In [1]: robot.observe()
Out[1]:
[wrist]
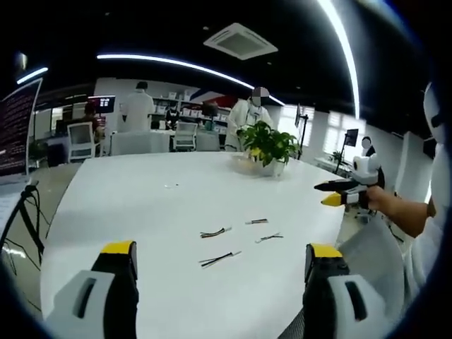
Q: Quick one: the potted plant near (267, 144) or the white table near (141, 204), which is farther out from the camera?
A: potted plant
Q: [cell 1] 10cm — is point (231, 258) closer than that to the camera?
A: No
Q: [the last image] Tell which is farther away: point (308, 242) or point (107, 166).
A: point (107, 166)
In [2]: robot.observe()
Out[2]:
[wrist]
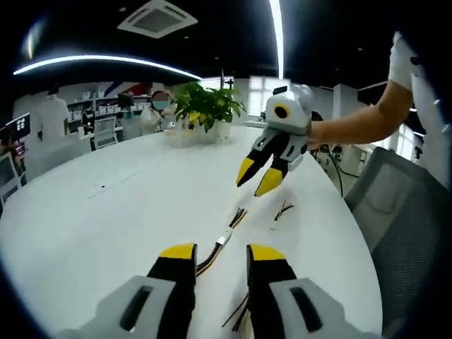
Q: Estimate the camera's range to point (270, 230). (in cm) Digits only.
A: 21.1
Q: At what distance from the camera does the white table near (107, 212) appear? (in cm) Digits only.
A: 21.4
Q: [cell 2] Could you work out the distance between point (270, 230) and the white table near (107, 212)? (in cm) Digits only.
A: 29.5
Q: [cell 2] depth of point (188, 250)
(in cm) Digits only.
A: 10.1
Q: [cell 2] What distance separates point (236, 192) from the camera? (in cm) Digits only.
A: 31.6
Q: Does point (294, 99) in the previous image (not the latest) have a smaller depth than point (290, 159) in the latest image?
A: No
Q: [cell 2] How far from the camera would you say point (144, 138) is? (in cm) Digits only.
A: 93.3
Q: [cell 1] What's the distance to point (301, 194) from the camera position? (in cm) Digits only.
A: 72.3
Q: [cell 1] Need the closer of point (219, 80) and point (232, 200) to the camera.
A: point (232, 200)
